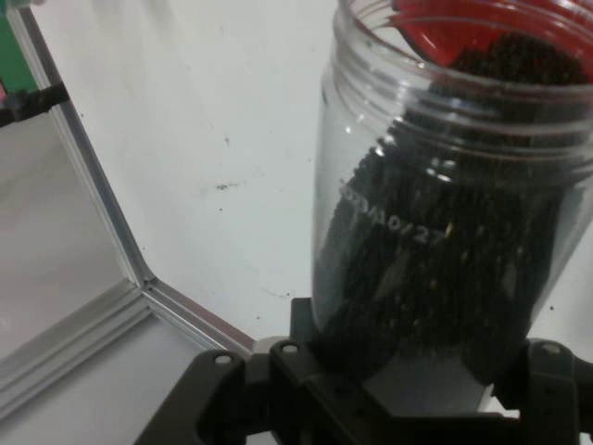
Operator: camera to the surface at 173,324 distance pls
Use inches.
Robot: ~38.5 in
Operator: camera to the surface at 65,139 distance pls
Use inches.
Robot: ~35.6 in
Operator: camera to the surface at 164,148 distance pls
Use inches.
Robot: ~21.5 in
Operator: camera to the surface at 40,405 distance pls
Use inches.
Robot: ~35.5 in
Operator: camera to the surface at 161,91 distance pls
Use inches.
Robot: ~19.3 in
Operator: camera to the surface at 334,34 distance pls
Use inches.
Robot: ~12.1 in
